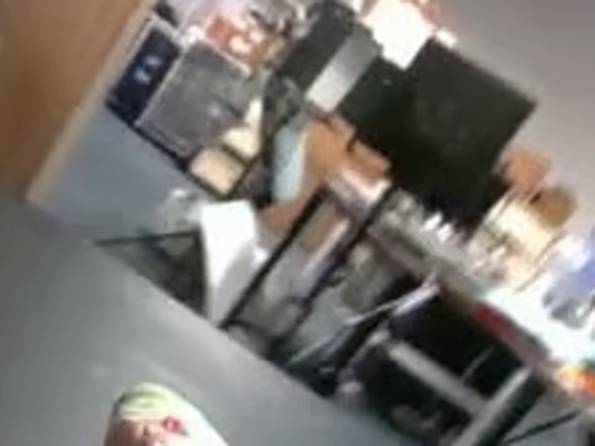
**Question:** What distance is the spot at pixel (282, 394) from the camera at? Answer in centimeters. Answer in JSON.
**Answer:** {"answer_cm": 55}

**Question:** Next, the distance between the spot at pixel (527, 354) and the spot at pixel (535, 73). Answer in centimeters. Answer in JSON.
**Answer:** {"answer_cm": 603}

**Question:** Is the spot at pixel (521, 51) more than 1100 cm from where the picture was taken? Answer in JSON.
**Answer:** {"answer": false}

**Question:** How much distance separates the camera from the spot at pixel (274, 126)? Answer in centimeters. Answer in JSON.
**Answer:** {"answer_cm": 376}

